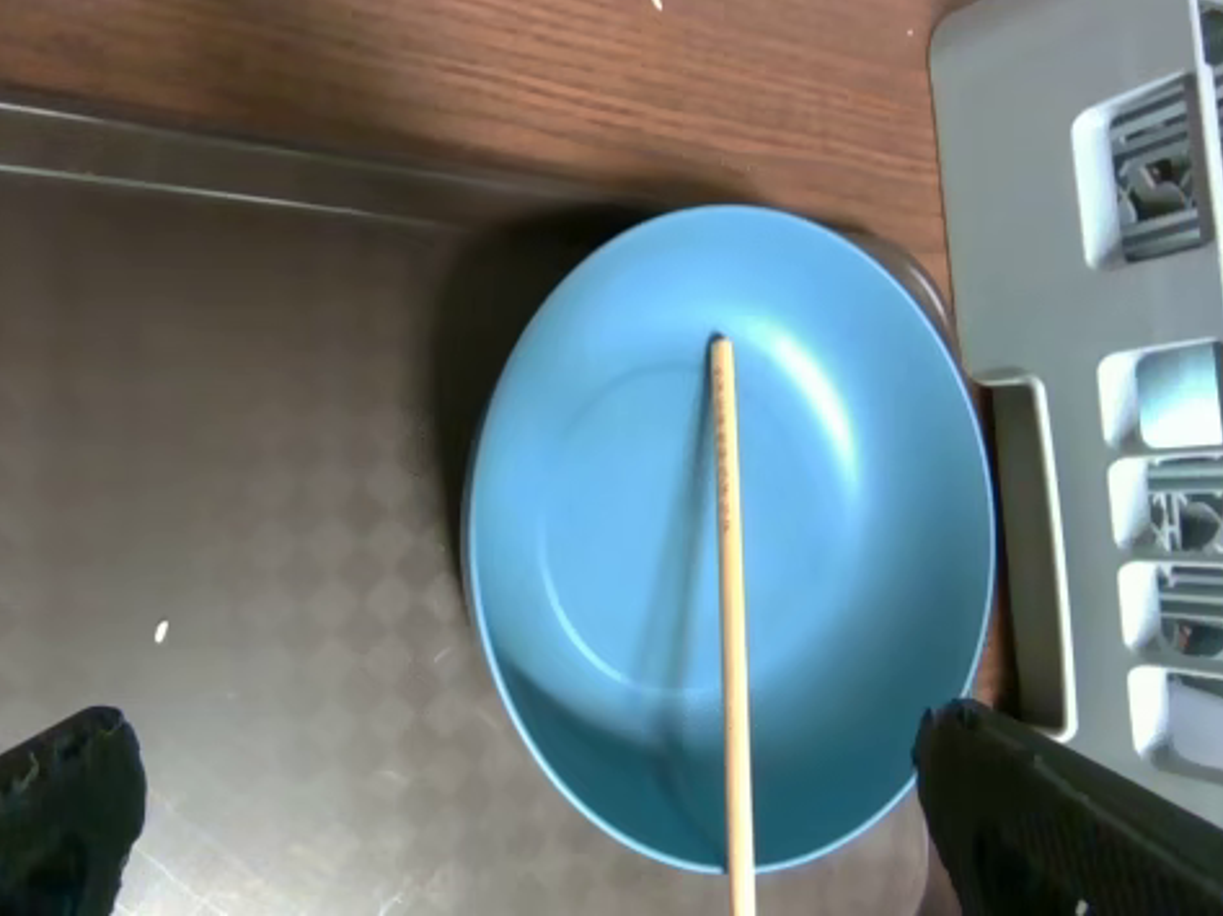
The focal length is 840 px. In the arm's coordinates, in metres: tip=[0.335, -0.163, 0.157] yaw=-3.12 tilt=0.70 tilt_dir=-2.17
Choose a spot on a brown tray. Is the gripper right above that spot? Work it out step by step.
Brown tray: pixel (99, 348)
Where the gripper would land: (268, 614)
Offset right in the picture ≈ -0.047 m
Offset up in the picture ≈ 0.073 m
Picture right, in the arm's axes = (cos(yaw), sin(yaw)) = (cos(-3.12), sin(-3.12)) = (-1.000, -0.022)
Picture up, in the arm's axes = (-sin(yaw), cos(yaw)) = (0.022, -1.000)
Move = offset right × picture right + offset up × picture up = -0.047 × (-1.000, -0.022) + 0.073 × (0.022, -1.000) = (0.049, -0.072) m
New position = tip + move = (0.335, -0.163) + (0.049, -0.072) = (0.384, -0.235) m
Distance to move = √(0.049² + (-0.072)²) = 0.087 m
Lined up (within 0.02 m)? 0.087 ≥ 0.02, so no
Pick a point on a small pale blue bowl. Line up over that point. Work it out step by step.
Small pale blue bowl: pixel (864, 461)
Where the gripper would land: (268, 614)
Offset right in the picture ≈ 0.215 m
Offset up in the picture ≈ 0.051 m
Picture right, in the arm's axes = (cos(yaw), sin(yaw)) = (cos(-3.12), sin(-3.12)) = (-1.000, -0.022)
Picture up, in the arm's axes = (-sin(yaw), cos(yaw)) = (0.022, -1.000)
Move = offset right × picture right + offset up × picture up = 0.215 × (-1.000, -0.022) + 0.051 × (0.022, -1.000) = (-0.214, -0.056) m
New position = tip + move = (0.335, -0.163) + (-0.214, -0.056) = (0.121, -0.219) m
Distance to move = √((-0.214)² + (-0.056)²) = 0.221 m
Lined up to begin with (within 0.02 m)? 0.221 ≥ 0.02, so no
